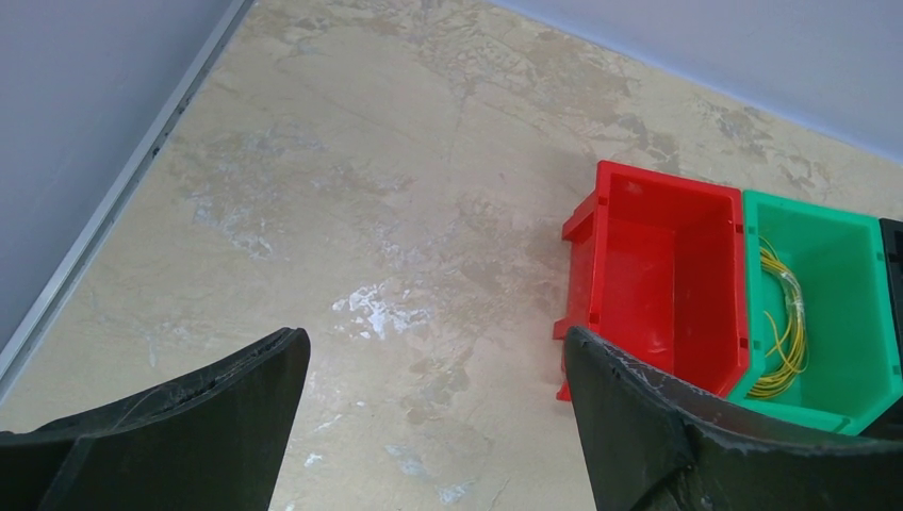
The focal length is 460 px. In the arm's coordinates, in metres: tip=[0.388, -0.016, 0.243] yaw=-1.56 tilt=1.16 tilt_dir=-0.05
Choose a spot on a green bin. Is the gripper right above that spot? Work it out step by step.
Green bin: pixel (825, 240)
Where the gripper would land: (406, 382)
Gap right in the image ≈ 0.354 m
Gap up in the image ≈ 0.120 m
Image right, in the arm's axes = (cos(yaw), sin(yaw)) = (cos(-1.56), sin(-1.56)) = (0.011, -1.000)
Image up, in the arm's axes = (-sin(yaw), cos(yaw)) = (1.000, 0.011)
Move = gap right × image right + gap up × image up = 0.354 × (0.011, -1.000) + 0.120 × (1.000, 0.011) = (0.124, -0.353) m
Target = tip + move = (0.388, -0.016) + (0.124, -0.353) = (0.512, -0.369) m
Length of the move = √(0.124² + (-0.353)²) = 0.374 m
Lined up (within 0.02 m)? 0.374 ≥ 0.02, so no
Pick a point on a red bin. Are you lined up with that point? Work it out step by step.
Red bin: pixel (653, 229)
Where the gripper would land: (406, 382)
Gap right in the image ≈ 0.222 m
Gap up in the image ≈ 0.140 m
Image right, in the arm's axes = (cos(yaw), sin(yaw)) = (cos(-1.56), sin(-1.56)) = (0.011, -1.000)
Image up, in the arm's axes = (-sin(yaw), cos(yaw)) = (1.000, 0.011)
Move = gap right × image right + gap up × image up = 0.222 × (0.011, -1.000) + 0.140 × (1.000, 0.011) = (0.142, -0.220) m
Target = tip + move = (0.388, -0.016) + (0.142, -0.220) = (0.530, -0.236) m
Length of the move = √(0.142² + (-0.220)²) = 0.262 m
Lined up (within 0.02 m)? 0.262 ≥ 0.02, so no
